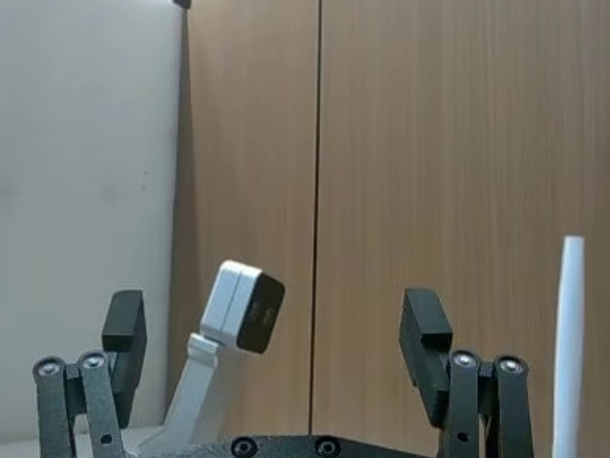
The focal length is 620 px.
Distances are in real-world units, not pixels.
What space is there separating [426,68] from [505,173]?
0.129 meters

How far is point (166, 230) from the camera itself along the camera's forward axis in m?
1.002

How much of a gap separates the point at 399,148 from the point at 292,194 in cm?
17.5

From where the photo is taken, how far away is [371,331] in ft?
1.982

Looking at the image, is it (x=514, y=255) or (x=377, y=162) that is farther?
(x=377, y=162)

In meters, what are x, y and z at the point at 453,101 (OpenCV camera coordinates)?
(0.123, -0.108, 0.528)

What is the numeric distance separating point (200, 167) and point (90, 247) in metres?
0.212

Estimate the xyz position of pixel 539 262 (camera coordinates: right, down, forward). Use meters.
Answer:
(0.164, 0.022, 0.460)

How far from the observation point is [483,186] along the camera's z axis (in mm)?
501

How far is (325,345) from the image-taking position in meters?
0.662

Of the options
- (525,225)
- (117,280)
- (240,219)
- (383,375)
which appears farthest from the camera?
(117,280)

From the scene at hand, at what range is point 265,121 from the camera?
2.533 feet

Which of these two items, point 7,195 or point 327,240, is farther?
point 7,195

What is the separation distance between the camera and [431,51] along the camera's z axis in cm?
54.9

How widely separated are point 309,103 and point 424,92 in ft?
0.574

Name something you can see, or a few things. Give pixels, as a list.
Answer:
- straw [566,370]

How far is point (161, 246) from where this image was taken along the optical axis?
3.272 feet

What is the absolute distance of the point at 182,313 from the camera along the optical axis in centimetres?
95.6
